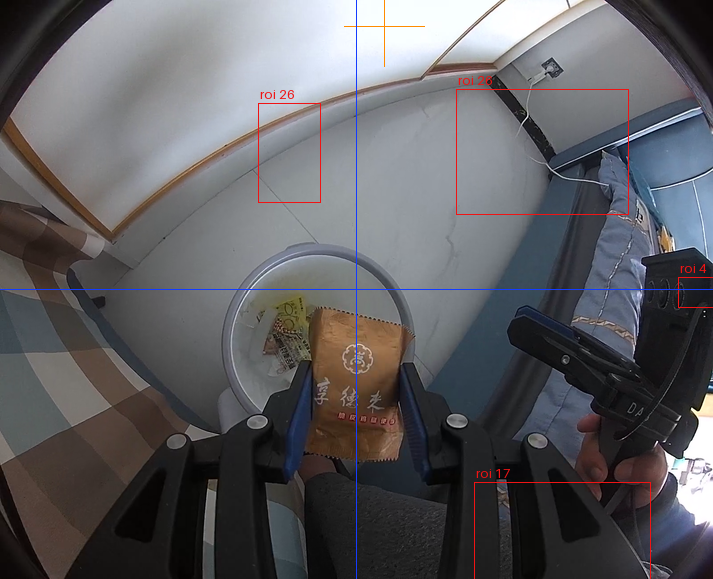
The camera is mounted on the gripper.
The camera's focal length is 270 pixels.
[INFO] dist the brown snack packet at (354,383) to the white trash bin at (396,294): 200 millimeters
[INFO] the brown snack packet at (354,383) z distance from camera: 110 millimeters
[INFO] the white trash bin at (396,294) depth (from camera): 300 millimeters
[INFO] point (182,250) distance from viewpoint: 418 millimeters
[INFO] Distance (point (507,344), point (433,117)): 710 millimeters
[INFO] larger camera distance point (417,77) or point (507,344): point (417,77)
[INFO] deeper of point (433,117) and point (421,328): point (433,117)
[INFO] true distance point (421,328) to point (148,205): 564 millimeters
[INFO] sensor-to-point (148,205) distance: 291 millimeters
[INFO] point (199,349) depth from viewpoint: 416 millimeters
